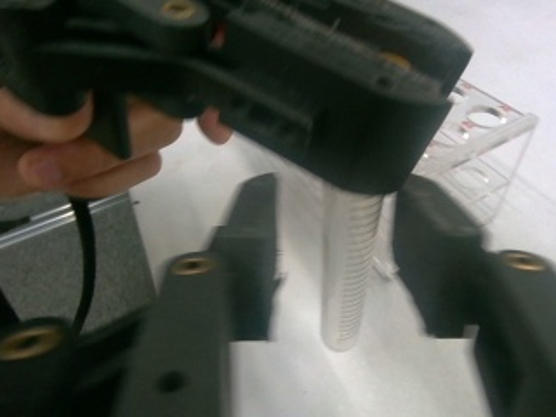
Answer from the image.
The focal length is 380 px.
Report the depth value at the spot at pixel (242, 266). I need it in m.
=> 0.079 m
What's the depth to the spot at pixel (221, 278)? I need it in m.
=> 0.070 m
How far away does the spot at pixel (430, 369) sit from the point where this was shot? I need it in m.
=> 0.166 m
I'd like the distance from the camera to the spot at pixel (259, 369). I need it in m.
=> 0.178 m
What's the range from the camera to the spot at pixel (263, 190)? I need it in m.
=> 0.100 m
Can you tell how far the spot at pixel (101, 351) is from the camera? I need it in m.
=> 0.067 m
